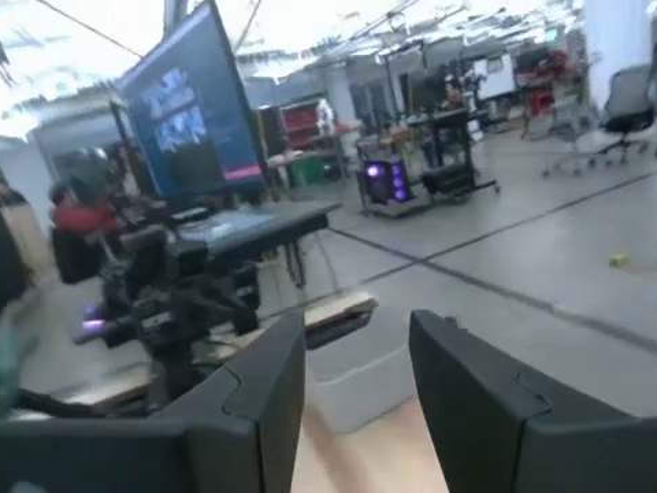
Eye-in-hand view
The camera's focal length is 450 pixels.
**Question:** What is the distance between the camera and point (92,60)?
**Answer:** about 4.57 m

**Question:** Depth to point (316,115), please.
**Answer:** about 5.21 m

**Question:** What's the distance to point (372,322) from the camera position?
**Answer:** about 0.72 m

